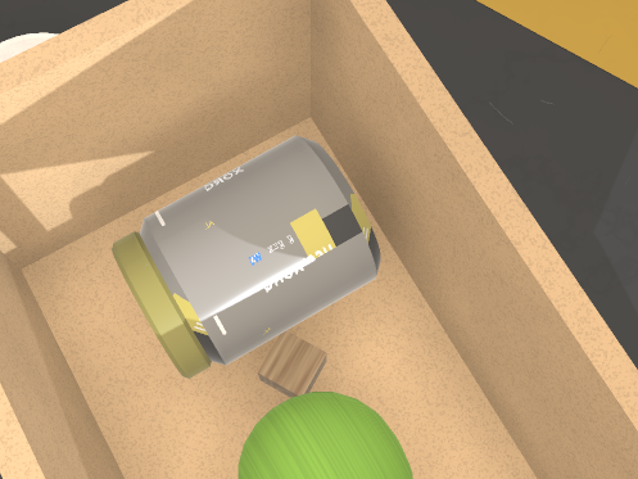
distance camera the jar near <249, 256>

426 millimeters

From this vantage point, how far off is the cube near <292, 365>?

470 millimeters

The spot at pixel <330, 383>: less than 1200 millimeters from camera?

yes

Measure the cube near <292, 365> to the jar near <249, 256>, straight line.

71 millimeters

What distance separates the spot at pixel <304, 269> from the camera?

433 millimeters

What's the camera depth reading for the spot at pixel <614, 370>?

327 millimeters

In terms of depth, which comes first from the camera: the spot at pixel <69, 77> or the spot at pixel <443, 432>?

the spot at pixel <69, 77>

